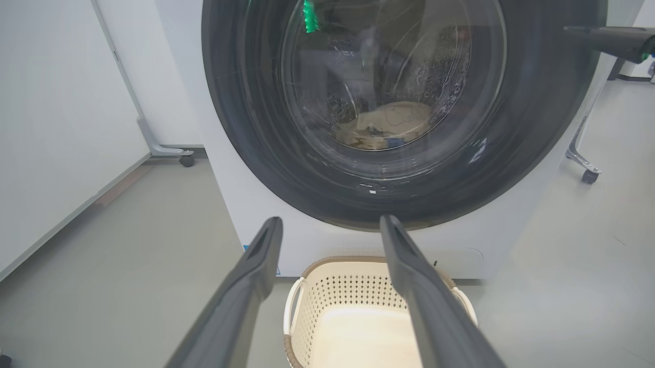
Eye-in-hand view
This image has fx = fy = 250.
**Question:** Please give distance of the spot at pixel (x=354, y=221) from the spot at pixel (x=277, y=168).
(1) 4.3 cm
(2) 29.3 cm
(3) 15.4 cm
(4) 8.1 cm
**Answer:** 3

**Question:** So how far away from us is the spot at pixel (x=334, y=214) in this picture?
(1) 41.9 cm
(2) 20.1 cm
(3) 87.3 cm
**Answer:** 1

**Question:** So how far away from us is the spot at pixel (x=277, y=168) in this picture?
(1) 74.9 cm
(2) 37.7 cm
**Answer:** 2

**Question:** camera to the spot at pixel (x=520, y=200) distance pls
(1) 138.8 cm
(2) 75.4 cm
(3) 41.0 cm
(4) 22.3 cm
**Answer:** 3

**Question:** Looking at this photo, what's the depth of the spot at pixel (x=354, y=221)?
(1) 62.2 cm
(2) 42.1 cm
**Answer:** 2

